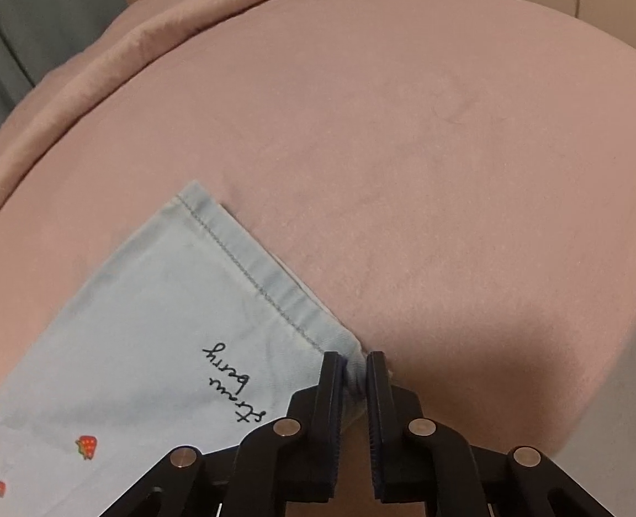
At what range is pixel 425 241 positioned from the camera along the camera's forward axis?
0.452 ft

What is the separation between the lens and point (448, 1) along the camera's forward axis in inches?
11.43

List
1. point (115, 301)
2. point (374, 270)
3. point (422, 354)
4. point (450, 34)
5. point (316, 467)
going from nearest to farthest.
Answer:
point (316, 467) < point (422, 354) < point (374, 270) < point (115, 301) < point (450, 34)

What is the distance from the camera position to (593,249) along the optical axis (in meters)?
0.11

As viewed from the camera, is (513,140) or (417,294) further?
(513,140)

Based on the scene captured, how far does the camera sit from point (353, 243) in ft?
0.48

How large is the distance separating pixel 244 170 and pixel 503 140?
5.86 inches

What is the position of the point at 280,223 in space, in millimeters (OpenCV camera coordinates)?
(-18, -17, 165)

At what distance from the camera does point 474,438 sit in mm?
93

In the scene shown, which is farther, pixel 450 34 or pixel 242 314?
pixel 450 34

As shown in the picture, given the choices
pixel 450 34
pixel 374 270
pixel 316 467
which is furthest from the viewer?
pixel 450 34

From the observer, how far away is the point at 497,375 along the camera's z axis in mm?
101

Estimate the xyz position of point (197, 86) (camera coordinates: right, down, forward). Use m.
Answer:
(-0.133, -0.182, 0.315)

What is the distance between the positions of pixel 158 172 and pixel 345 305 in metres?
0.19

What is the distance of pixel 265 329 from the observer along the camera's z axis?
0.433ft

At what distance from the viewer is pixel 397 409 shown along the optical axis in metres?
0.08

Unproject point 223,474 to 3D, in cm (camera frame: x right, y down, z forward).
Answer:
(-2.3, 4.9, 6.5)

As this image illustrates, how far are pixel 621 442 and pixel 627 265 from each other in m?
0.08

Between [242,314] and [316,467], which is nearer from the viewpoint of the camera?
[316,467]

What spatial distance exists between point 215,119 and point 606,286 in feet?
0.92

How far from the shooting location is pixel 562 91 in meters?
0.17

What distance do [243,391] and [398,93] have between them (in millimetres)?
193

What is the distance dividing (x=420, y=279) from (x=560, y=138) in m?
0.12
